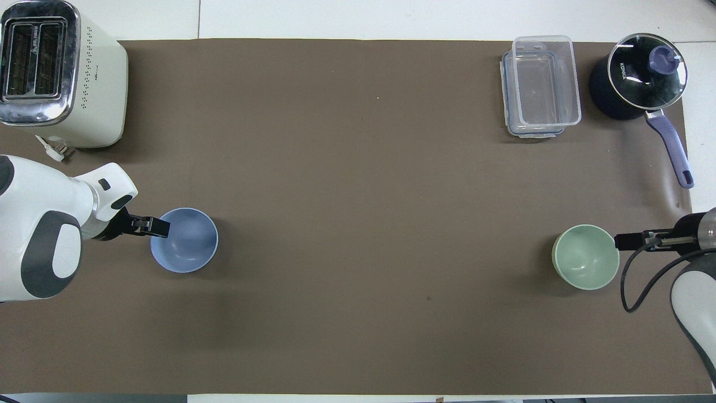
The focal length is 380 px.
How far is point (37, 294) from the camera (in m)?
0.469
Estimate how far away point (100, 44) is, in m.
0.776
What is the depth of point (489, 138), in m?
0.876
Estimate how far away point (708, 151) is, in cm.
87.4
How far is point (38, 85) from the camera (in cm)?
71.9
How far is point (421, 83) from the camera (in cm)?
88.8
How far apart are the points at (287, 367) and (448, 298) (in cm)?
37.5
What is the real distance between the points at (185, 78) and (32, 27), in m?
0.275
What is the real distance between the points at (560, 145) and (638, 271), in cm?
31.9
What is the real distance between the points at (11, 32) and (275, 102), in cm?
50.0
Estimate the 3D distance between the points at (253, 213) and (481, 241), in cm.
51.1
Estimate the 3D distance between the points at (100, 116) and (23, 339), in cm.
50.6
